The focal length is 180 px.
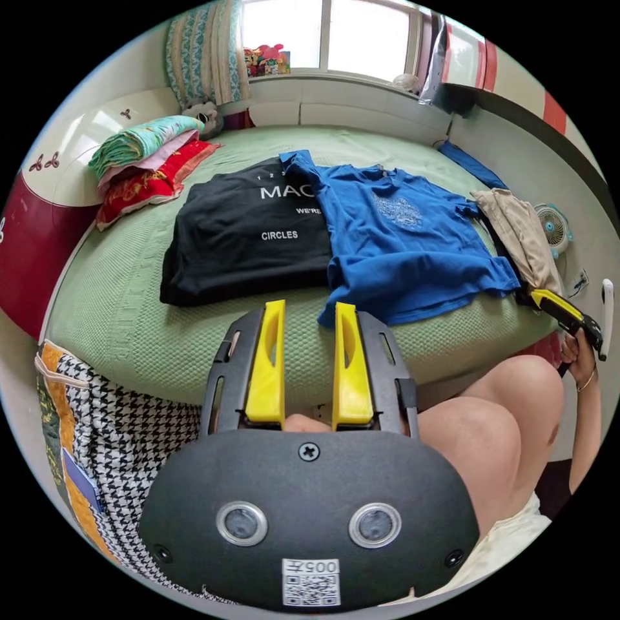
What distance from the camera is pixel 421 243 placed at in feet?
1.061

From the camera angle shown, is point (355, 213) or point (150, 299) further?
point (355, 213)

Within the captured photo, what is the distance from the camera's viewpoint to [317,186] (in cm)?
31.5

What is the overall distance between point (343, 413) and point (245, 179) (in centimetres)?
44.5

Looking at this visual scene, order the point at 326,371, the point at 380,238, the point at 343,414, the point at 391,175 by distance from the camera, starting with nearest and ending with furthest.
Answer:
the point at 343,414 < the point at 326,371 < the point at 380,238 < the point at 391,175

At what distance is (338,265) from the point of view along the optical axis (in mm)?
245

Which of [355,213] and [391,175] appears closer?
[355,213]

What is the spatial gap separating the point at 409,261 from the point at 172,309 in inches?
15.09

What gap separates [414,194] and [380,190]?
132 mm

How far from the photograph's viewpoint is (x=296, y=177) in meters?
0.332

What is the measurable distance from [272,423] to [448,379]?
0.422 metres

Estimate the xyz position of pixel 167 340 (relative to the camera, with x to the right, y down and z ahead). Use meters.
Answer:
(-0.226, 0.040, 0.228)

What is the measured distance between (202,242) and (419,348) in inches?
14.91

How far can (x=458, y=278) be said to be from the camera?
0.867 ft

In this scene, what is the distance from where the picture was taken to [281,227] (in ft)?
0.915

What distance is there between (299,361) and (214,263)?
0.193 metres

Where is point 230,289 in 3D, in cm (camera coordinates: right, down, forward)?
(-11.8, -3.6, 24.6)

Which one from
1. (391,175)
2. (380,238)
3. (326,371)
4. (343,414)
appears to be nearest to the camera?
(343,414)

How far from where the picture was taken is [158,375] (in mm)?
216

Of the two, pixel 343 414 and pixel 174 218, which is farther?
pixel 174 218

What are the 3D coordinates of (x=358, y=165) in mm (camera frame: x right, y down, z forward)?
(154, -499, 477)

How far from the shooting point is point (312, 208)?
12.16 inches

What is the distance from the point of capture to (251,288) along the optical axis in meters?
0.253
